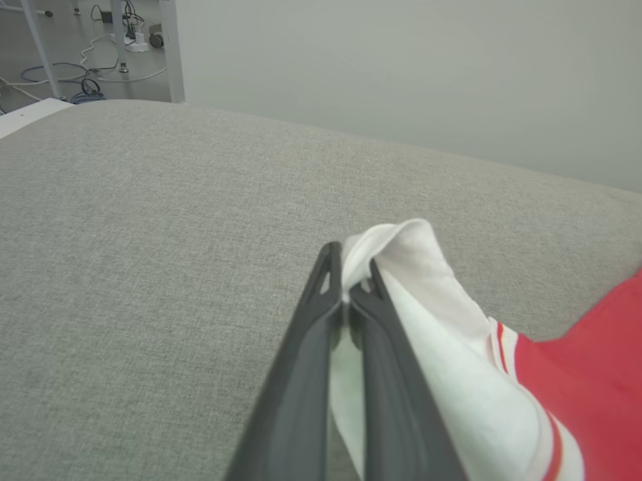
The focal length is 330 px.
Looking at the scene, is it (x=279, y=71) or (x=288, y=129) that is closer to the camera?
(x=288, y=129)

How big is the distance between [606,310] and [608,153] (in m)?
0.562

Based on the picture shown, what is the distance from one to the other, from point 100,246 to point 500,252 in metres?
0.296

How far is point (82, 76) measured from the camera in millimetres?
1295

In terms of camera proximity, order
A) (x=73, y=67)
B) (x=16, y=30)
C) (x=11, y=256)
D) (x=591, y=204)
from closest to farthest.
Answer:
(x=11, y=256), (x=591, y=204), (x=73, y=67), (x=16, y=30)

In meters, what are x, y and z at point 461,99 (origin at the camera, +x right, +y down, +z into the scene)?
(0.258, -0.258, 0.576)

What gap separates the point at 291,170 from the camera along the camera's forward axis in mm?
306

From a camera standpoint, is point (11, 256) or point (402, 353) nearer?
point (402, 353)

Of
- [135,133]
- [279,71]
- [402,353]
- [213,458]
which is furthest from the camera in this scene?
[279,71]

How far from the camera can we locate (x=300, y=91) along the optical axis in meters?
0.612

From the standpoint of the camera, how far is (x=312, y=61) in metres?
0.573

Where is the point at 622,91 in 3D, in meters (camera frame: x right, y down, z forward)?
(0.527, -0.261, 0.522)

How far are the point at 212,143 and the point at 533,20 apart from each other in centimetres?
53.0

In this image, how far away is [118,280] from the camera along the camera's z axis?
20.0 cm

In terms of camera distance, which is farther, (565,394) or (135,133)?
(135,133)

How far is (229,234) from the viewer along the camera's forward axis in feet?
0.774

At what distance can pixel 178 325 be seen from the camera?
18.5 centimetres

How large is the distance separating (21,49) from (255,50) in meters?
1.654

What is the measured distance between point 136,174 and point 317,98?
17.01 inches

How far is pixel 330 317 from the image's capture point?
0.076m

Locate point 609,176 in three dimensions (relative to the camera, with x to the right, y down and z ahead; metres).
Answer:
(0.594, -0.131, 0.630)

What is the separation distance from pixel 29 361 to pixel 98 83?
1539 mm

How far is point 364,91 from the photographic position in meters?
0.595
